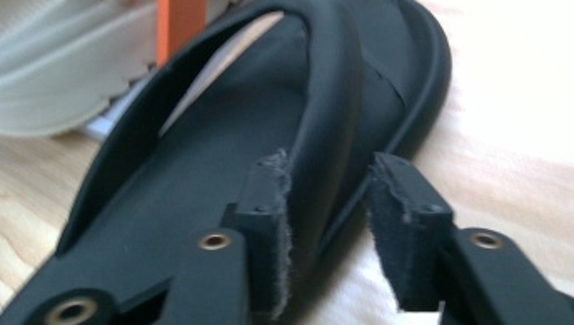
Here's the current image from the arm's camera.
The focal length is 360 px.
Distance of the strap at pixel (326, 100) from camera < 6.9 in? yes
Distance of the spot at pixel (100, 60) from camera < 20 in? yes
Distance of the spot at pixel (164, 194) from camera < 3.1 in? no
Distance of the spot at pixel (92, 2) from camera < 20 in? yes
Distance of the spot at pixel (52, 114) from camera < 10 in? yes
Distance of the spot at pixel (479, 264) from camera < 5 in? yes
